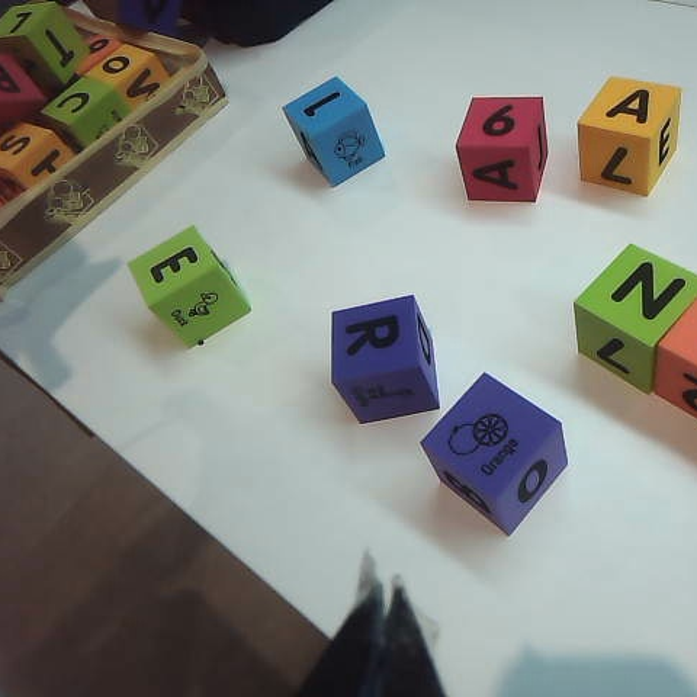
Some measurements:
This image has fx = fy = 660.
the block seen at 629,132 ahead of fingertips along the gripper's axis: 0.375 metres
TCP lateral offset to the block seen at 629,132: right 0.119 metres
